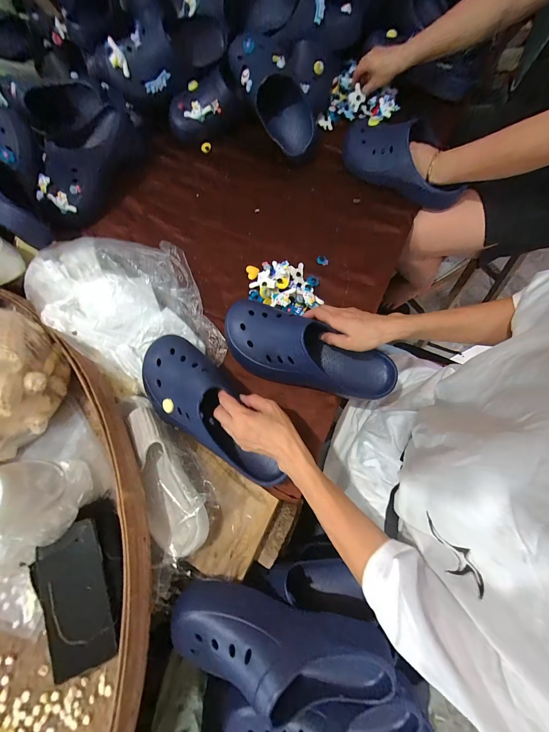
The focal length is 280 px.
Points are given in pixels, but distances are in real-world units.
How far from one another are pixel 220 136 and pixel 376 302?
0.61 metres

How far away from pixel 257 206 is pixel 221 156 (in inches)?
7.28

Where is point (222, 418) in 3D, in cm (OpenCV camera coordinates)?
(-7.3, 7.4, 39.8)

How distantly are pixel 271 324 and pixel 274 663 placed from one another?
17.41 inches

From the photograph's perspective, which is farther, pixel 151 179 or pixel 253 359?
pixel 151 179

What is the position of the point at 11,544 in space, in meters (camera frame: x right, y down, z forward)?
(-0.295, 0.200, 0.316)

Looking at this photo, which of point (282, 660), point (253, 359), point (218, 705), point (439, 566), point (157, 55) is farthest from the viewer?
point (157, 55)

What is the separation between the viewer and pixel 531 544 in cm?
17.5

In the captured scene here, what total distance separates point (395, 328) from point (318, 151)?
0.56 metres

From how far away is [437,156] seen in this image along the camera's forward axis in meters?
0.57

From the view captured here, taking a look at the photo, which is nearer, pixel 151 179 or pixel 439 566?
pixel 439 566

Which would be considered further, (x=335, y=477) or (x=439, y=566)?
(x=335, y=477)

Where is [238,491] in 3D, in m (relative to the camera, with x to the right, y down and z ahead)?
(-0.059, 0.206, 0.461)

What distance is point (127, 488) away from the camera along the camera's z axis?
1.243 feet

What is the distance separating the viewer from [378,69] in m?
0.68

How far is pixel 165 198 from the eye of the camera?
2.359 ft

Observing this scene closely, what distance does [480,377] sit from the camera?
293 millimetres

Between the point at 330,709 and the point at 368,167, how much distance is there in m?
0.94

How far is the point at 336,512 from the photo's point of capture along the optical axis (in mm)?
344

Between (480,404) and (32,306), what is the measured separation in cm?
68.8

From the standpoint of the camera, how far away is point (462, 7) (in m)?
0.56

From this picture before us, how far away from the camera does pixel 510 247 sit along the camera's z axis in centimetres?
65.9

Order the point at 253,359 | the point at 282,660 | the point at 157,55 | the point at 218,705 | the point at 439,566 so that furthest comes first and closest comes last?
the point at 157,55
the point at 218,705
the point at 253,359
the point at 282,660
the point at 439,566
